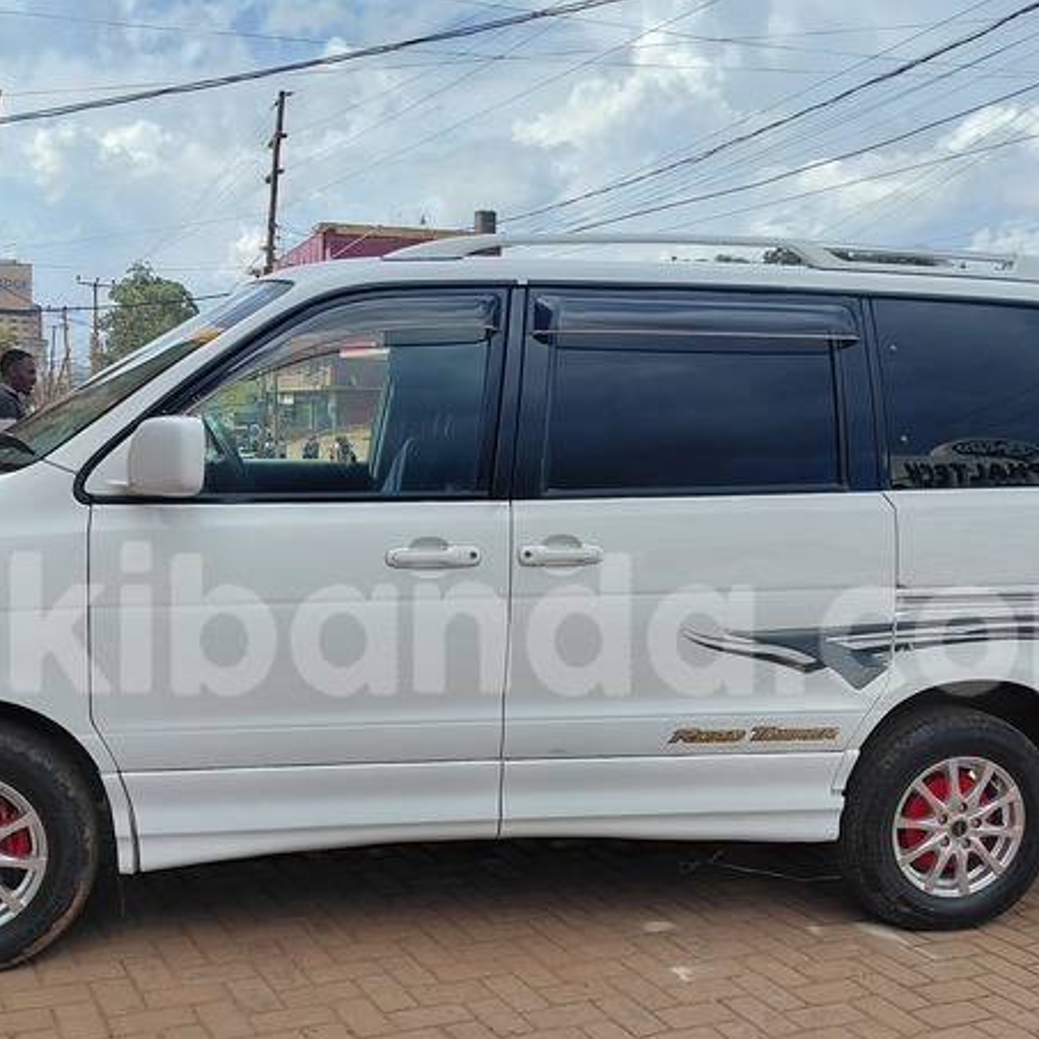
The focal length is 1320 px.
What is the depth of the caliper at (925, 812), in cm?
384.1
